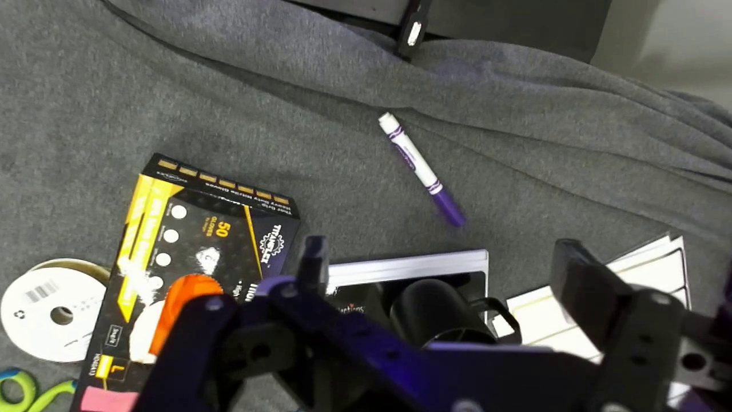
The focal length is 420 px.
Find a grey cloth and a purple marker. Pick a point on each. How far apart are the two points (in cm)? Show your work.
Grey cloth: at (573, 153), depth ≈ 43.6 cm
Purple marker: at (390, 125), depth ≈ 40.0 cm
Offset across the image ≈ 19.3 cm
Depth offset = 43.6 − 40.0 = 3.6 cm
Total distance = √(offset across the image² + depth offset²) = √(19.3² + 3.6²) = 19.6 cm
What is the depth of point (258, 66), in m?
0.361
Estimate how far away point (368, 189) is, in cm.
42.1
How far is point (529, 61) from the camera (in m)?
0.396
